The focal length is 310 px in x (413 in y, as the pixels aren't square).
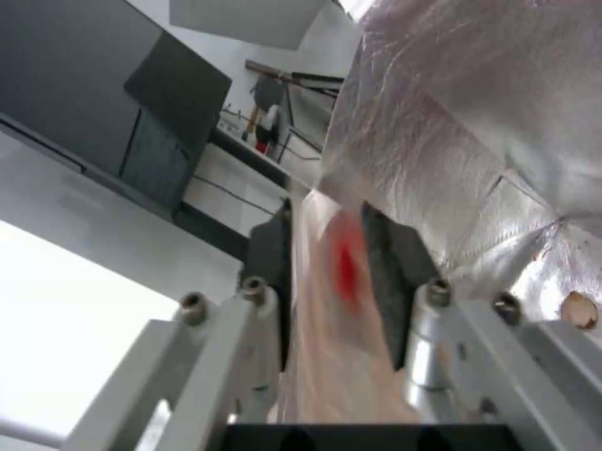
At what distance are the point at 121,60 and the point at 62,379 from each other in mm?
686

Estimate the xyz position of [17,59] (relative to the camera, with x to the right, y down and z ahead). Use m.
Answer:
(-0.581, -0.255, 0.617)

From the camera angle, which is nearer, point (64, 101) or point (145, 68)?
point (64, 101)

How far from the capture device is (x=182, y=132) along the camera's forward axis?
33.72 inches

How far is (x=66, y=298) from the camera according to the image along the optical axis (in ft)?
2.328

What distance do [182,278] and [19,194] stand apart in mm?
372

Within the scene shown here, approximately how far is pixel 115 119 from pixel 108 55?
0.260 m

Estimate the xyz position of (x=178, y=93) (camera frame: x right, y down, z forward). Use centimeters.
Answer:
(-40.2, -32.3, 98.1)

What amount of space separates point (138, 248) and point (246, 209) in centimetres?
46.2

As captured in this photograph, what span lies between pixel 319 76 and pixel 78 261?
97.67 inches

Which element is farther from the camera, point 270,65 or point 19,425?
point 270,65

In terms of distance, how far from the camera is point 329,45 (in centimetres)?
273.1

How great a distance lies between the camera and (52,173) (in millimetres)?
752

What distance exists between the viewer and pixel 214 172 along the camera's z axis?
1.205 m

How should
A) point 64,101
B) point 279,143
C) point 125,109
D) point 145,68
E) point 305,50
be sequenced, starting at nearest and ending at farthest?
point 64,101 → point 125,109 → point 145,68 → point 279,143 → point 305,50

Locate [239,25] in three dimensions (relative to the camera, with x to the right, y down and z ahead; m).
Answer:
(-0.327, -0.779, 1.568)

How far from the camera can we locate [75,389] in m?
0.838

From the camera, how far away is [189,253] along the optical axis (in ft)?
2.855

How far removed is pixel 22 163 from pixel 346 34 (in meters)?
2.532

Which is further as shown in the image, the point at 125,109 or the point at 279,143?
the point at 279,143

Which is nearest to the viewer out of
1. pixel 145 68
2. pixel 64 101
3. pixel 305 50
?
pixel 64 101

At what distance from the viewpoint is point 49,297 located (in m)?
0.703

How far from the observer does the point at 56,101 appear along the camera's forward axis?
2.031 ft
